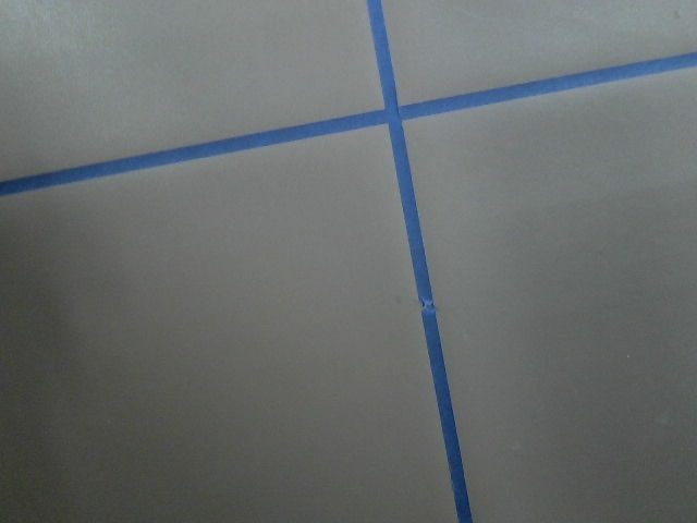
Seen from the camera, pixel (301, 142) lies at a depth of 36.4 centimeters.
Looking through the camera, pixel (161, 290) is about 37.0 centimeters away.
The direct distance between pixel (161, 290) and pixel (243, 253) works out to 6.6 centimeters.
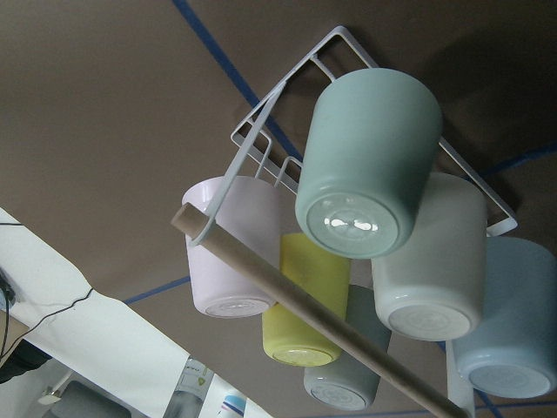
Seen from the camera, pixel (195, 101) lies at a depth of 35.7 centimeters.
Looking through the camera, pixel (152, 272) is about 55.0 centimeters away.
The direct distance between pixel (195, 101) and pixel (393, 191) works out to 23.6 centimeters.
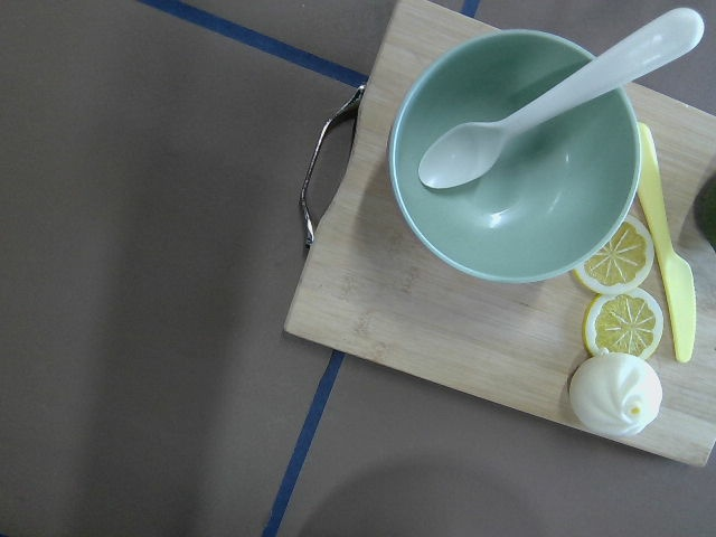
Seen from the camera, pixel (344, 386) lies at a depth of 36.5 centimeters.
Looking through the camera, pixel (113, 440) is about 36.0 centimeters away.
The direct distance between pixel (591, 369) and pixel (142, 266) works out to 31.2 centimeters.
